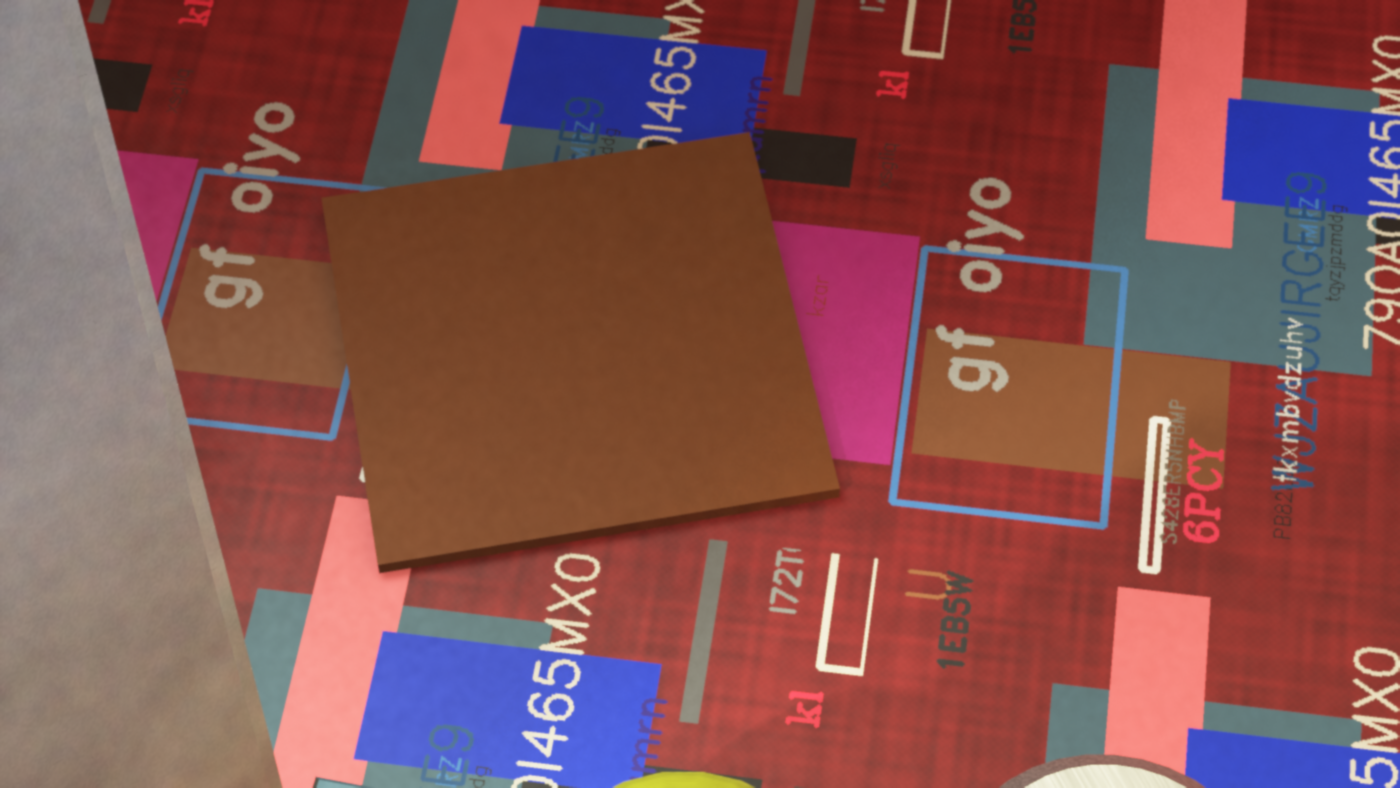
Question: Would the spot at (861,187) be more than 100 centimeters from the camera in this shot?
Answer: no

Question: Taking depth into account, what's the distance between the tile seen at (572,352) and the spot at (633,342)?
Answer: approx. 1.4 centimeters

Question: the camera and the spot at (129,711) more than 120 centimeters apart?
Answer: no

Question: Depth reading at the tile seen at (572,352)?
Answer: approx. 71.8 centimeters

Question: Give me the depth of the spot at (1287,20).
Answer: approx. 77.7 centimeters

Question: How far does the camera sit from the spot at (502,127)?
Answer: approx. 76.0 centimeters

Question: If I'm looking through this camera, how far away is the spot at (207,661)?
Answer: approx. 58.5 centimeters

